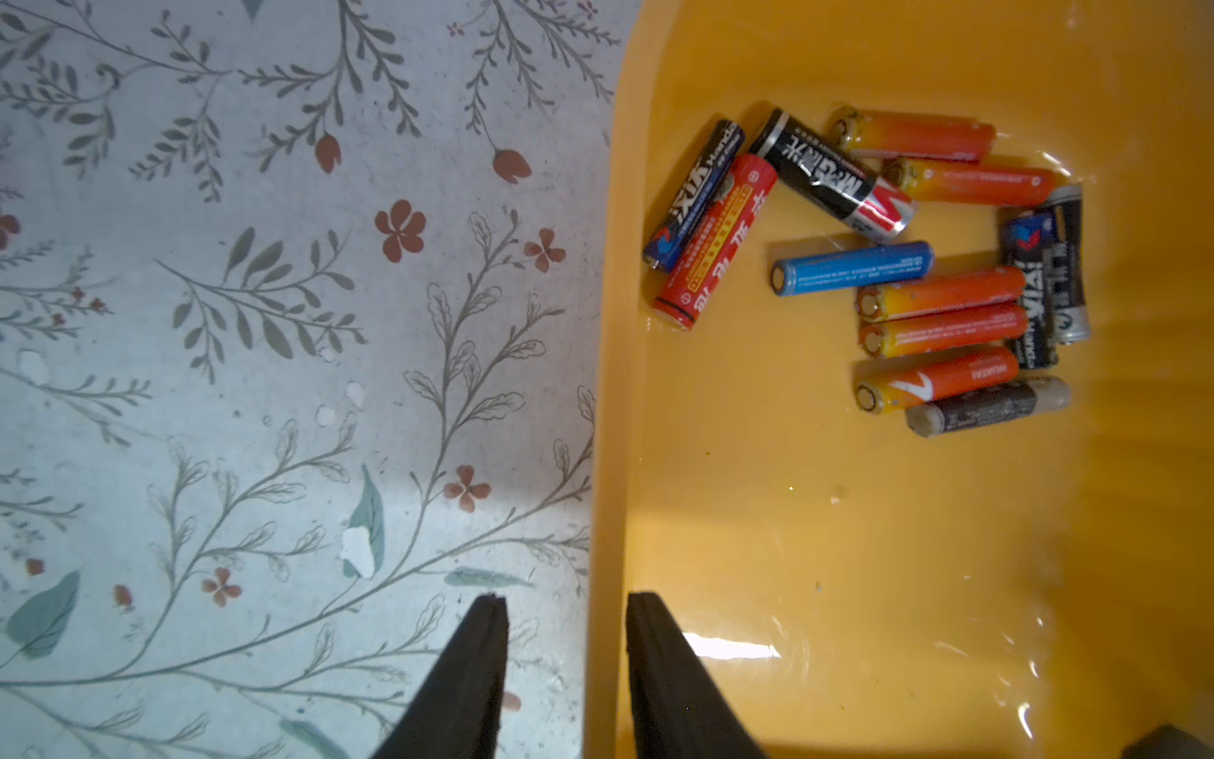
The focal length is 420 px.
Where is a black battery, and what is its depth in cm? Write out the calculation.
Location: (849, 191)
Opposite edges: (761, 131), (905, 228)
Apparent span = √((905 - 761)² + (228 - 131)²) = 174 px
True span ≈ 5.0 cm
Depth = focal length · true span / apparent span = 420 · 5.0 / 174 = 12.1 cm
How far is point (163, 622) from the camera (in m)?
0.142
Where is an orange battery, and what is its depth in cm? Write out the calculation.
Location: (988, 367)
Opposite edges: (857, 402), (1017, 360)
Apparent span = √((1017 - 857)² + (402 - 360)²) = 165 px
True span ≈ 4.8 cm
Depth = focal length · true span / apparent span = 420 · 4.8 / 165 = 12.2 cm
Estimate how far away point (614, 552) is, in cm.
7.2
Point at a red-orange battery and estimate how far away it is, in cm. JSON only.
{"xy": [743, 191], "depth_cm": 12.3}
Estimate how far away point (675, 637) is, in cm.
7.8
